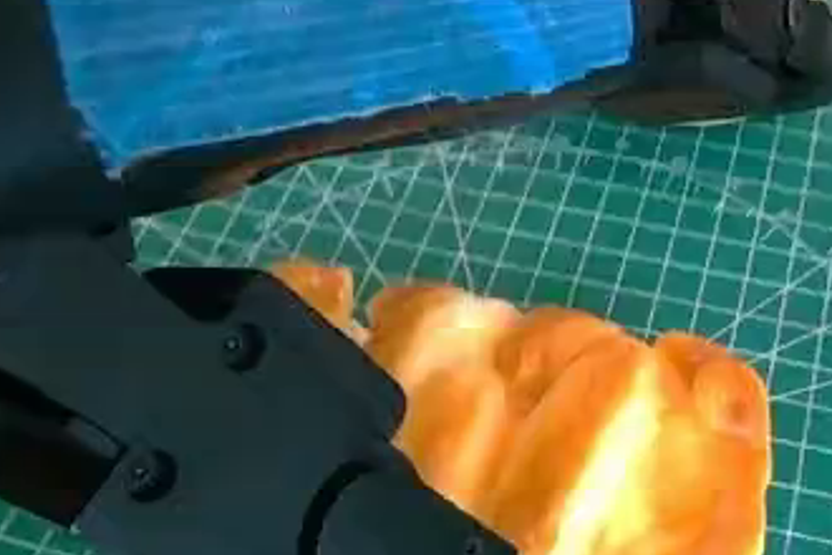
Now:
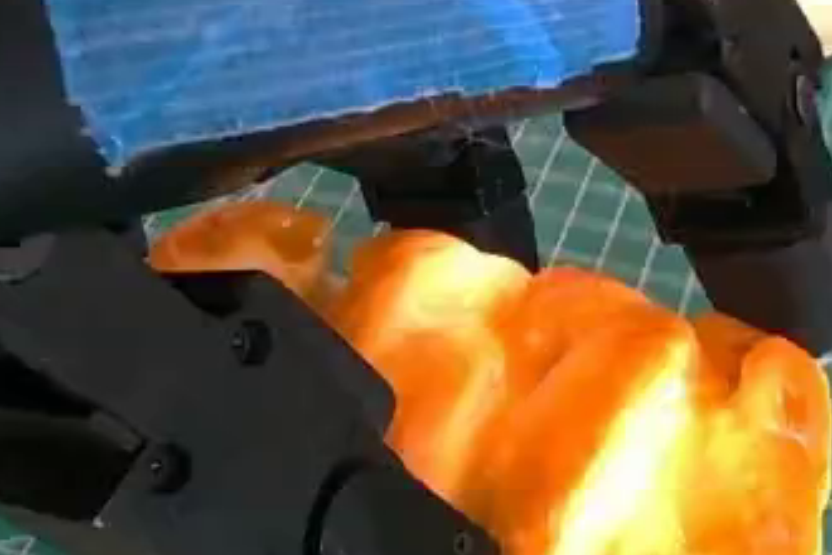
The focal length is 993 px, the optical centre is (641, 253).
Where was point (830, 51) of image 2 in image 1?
hidden
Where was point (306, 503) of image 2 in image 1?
on the gripper
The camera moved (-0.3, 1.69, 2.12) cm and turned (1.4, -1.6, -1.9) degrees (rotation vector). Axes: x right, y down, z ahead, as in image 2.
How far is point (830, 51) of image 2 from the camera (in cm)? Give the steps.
Match in image 1: hidden, so can't triangulate
Depth: about 23.2 cm
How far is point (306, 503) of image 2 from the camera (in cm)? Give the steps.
Match in image 1: it moves with the camera, so can't triangulate
Depth: about 8.5 cm
